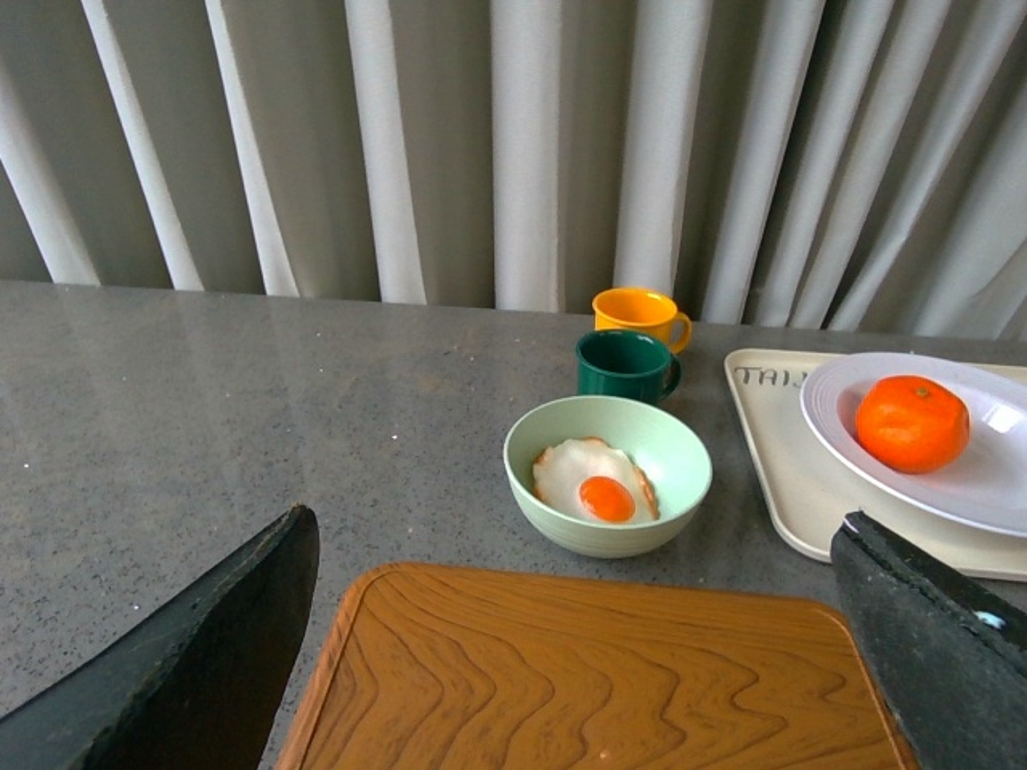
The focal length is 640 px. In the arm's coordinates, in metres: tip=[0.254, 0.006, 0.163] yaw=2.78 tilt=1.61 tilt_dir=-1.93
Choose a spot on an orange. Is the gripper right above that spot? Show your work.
Orange: at (910, 421)
Going straight down, the gripper lands: below the picture
Error right in the picture: about 0.282 m
Error up in the picture: about 0.311 m
Picture right, in the arm's axes = (cos(yaw), sin(yaw)) = (cos(2.78), sin(2.78)) = (-0.935, 0.354)
Picture up, in the arm's axes = (-sin(yaw), cos(yaw)) = (-0.354, -0.935)
Move = error right * picture right + error up * picture up = 0.282 * (-0.935, 0.354) + 0.311 * (-0.354, -0.935) = (-0.374, -0.191) m
Target = tip + move = (0.254, 0.006) + (-0.374, -0.191) = (-0.120, -0.185) m
Distance to move = sqrt((-0.374)^2 + (-0.191)^2) = 0.420 m
Lined up (within 0.02 m)? 0.420 >= 0.02, so no
